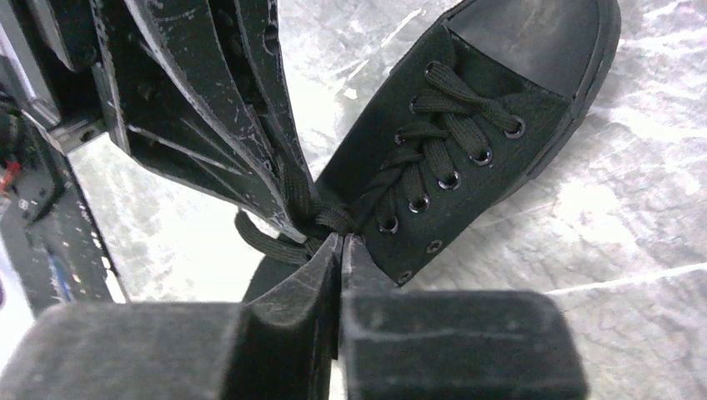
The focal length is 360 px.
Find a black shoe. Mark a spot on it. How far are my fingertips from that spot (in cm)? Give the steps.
Where the fingertips would meet: pixel (346, 243), depth ≈ 14.9 cm
Black shoe: pixel (469, 120), depth ≈ 15.1 cm
Ahead = object depth - fingertip depth = 15.1 - 14.9 = 0.2 cm
Right of the fingertips ≈ 5.1 cm
Down from the fingertips ≈ -5.1 cm
Total distance = √(ahead² + right² + down²) = √(0.2² + 5.1² + (-5.1)²) = 7.2 cm
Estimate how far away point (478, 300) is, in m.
0.034
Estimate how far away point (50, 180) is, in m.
0.343
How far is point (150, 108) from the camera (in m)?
0.130
